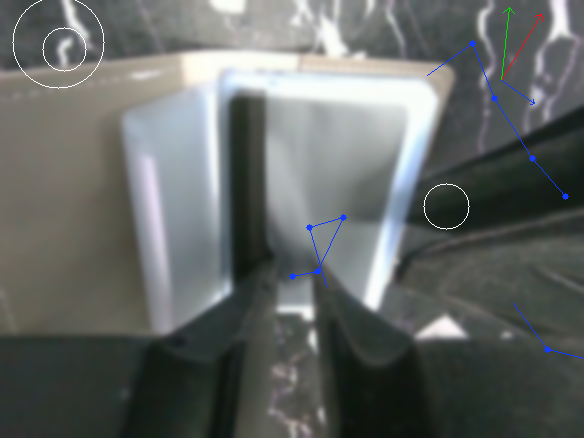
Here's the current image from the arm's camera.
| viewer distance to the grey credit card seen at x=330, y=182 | 13.0 cm |
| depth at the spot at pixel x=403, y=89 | 11.6 cm |
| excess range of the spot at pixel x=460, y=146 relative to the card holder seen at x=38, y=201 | 8.0 cm |
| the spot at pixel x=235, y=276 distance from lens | 14.3 cm |
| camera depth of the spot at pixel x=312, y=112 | 11.7 cm |
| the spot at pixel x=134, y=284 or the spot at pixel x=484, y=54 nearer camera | The spot at pixel x=134, y=284 |
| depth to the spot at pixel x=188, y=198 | 11.8 cm |
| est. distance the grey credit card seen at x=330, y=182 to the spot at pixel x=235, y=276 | 4.8 cm |
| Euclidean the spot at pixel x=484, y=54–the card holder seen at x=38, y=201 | 16.1 cm |
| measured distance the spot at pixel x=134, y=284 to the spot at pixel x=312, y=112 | 7.7 cm |
